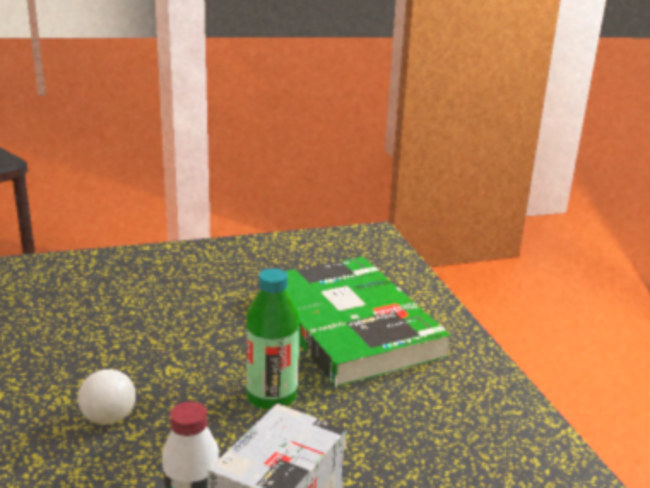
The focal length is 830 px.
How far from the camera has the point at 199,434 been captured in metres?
0.709

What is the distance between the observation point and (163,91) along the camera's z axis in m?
2.141

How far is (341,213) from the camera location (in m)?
2.931

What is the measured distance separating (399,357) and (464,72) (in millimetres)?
1484

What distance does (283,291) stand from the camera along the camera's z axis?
89.5cm

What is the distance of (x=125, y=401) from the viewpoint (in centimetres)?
88.7

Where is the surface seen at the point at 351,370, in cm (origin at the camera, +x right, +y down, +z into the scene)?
(3.2, 15.0, 98.1)

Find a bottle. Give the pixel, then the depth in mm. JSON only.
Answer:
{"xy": [189, 476], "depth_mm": 711}

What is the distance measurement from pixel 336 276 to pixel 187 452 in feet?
1.599

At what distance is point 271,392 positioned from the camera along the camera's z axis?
36.45 inches

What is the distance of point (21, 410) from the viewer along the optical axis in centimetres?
92.6

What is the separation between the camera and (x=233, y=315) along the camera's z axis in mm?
1116

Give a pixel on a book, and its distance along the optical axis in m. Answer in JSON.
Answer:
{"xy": [361, 322], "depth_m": 1.049}

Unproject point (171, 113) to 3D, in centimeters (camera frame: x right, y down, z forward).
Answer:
(-35.8, -30.7, 203.1)

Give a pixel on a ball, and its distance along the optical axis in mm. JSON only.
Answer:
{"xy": [106, 396], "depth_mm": 877}
